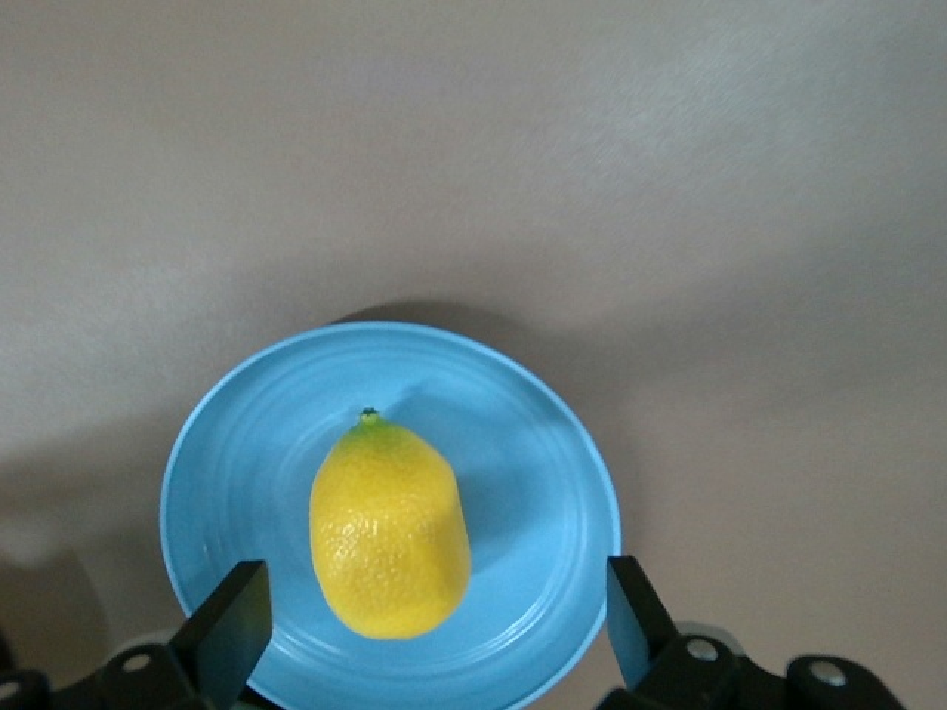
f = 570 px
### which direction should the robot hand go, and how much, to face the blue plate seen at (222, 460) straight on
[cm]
10 cm left, 0 cm up

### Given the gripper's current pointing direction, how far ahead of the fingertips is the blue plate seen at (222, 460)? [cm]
9 cm

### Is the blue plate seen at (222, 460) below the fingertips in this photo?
no

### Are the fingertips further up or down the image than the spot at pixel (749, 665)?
up

